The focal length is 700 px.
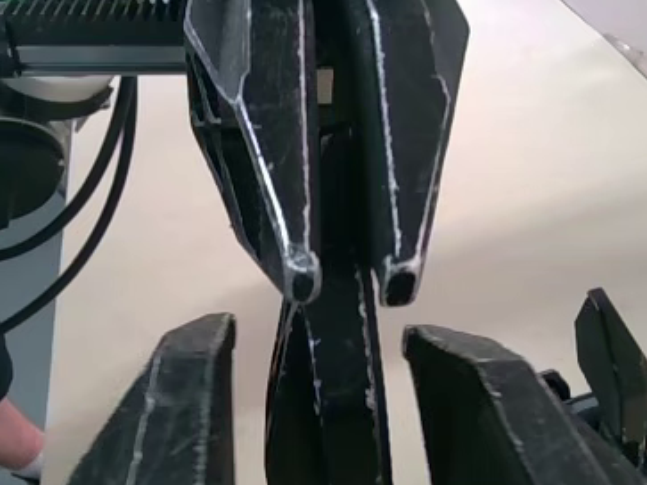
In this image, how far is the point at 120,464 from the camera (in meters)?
0.06

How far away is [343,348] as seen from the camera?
0.08 meters

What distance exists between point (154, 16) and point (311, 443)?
0.355ft

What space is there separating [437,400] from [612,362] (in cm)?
11.6

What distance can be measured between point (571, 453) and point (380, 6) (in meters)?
0.06

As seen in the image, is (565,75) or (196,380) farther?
(565,75)

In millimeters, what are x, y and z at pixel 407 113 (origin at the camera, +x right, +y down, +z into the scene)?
(10, -15, 84)

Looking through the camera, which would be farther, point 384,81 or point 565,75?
point 565,75

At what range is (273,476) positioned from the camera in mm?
94

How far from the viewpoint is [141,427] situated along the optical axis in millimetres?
67

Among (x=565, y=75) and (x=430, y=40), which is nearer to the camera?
(x=430, y=40)

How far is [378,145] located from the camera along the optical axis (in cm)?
8.2

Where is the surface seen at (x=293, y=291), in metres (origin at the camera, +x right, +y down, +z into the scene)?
(-0.003, 0.005, 0.076)

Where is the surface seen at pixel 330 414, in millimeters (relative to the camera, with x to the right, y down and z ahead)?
(1, 20, 83)

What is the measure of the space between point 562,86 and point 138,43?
341mm

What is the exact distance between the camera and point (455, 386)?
0.271 feet

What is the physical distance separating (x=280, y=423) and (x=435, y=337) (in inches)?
0.89

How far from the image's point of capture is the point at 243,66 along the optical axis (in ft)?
0.28

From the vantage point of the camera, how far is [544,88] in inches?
17.41

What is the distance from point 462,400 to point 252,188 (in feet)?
0.12

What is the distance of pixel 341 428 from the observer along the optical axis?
84 mm
